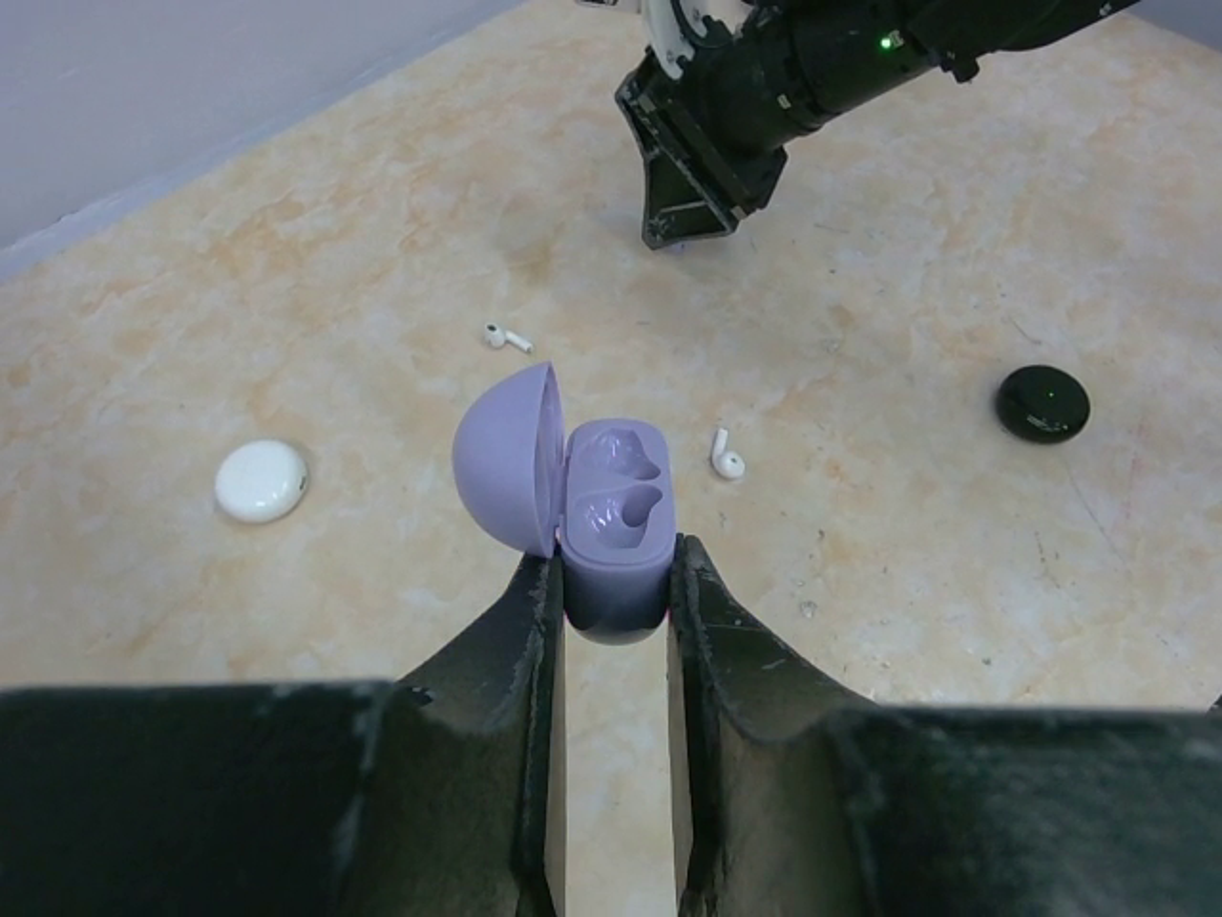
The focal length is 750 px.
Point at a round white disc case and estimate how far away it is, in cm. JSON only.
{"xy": [262, 480], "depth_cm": 41.1}
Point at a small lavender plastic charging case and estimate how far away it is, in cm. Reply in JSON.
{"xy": [615, 501], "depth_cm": 13.6}
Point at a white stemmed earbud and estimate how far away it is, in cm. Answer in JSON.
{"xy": [726, 451], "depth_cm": 42.7}
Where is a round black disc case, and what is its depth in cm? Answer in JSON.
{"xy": [1043, 402], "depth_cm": 41.7}
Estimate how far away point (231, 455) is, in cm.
41.9
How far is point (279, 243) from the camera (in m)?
0.53
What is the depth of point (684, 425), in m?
0.44
